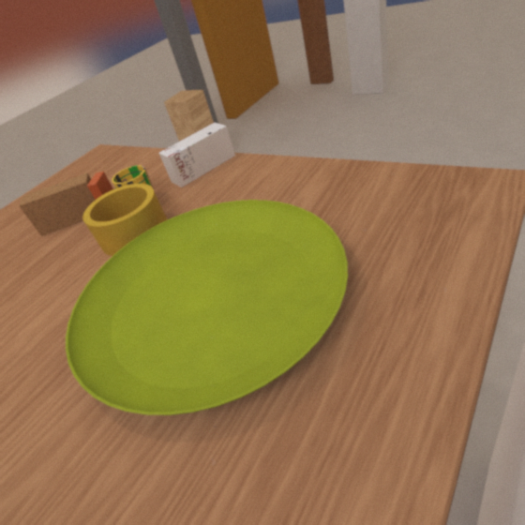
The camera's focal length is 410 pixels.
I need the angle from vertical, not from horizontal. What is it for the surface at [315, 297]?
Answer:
68 deg
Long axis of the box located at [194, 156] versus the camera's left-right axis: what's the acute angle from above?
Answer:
40 deg
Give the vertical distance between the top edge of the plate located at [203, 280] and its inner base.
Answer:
2.1 cm
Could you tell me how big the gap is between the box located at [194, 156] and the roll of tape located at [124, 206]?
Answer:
6.5 cm
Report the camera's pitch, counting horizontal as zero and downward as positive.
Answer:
39 deg
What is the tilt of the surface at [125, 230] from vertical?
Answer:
0 deg
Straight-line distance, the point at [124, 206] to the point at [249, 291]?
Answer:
25.8 cm
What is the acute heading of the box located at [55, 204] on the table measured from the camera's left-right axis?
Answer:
17 deg
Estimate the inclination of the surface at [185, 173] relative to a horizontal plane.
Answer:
90 deg
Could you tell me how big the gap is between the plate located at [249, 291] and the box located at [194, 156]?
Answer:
11.8 cm
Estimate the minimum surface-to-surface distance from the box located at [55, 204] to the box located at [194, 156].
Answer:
10.8 cm
